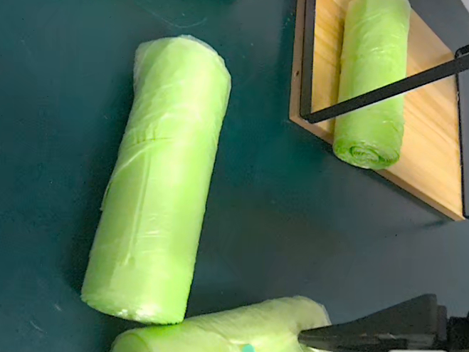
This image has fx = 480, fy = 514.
> Give the true size of the light green roll near <139, 273> along its longest axis.
0.142 m
> What's the grasp width for the light green roll near <139, 273>?
0.048 m
